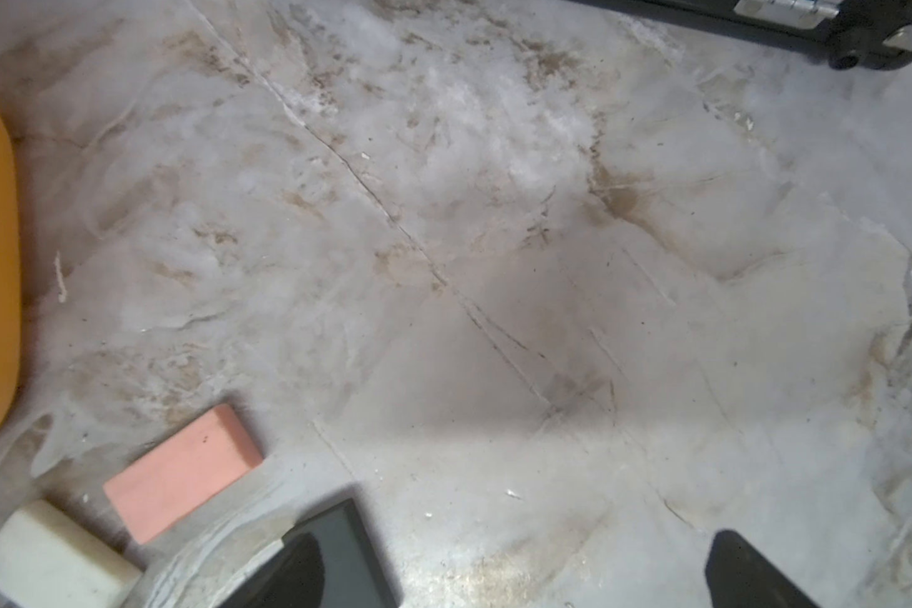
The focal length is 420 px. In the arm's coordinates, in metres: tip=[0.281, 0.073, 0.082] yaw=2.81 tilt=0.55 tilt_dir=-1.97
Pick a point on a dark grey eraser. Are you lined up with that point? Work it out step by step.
Dark grey eraser: at (349, 565)
Where the gripper would land: (512, 469)
Offset right in the image ≈ -0.058 m
Offset up in the image ≈ -0.028 m
Image right, in the arm's axes = (cos(yaw), sin(yaw)) = (cos(2.81), sin(2.81)) = (-0.946, 0.326)
Image up, in the arm's axes = (-sin(yaw), cos(yaw)) = (-0.326, -0.946)
Move = offset right · image right + offset up · image up = -0.058 · (-0.946, 0.326) + (-0.028) · (-0.326, -0.946) = (0.064, 0.008) m
New position = tip + move = (0.281, 0.073) + (0.064, 0.008) = (0.345, 0.081) m
Length of the move = √(0.064² + 0.008²) = 0.064 m
Lined up (within 0.02 m)? 0.064 ≥ 0.02, so no
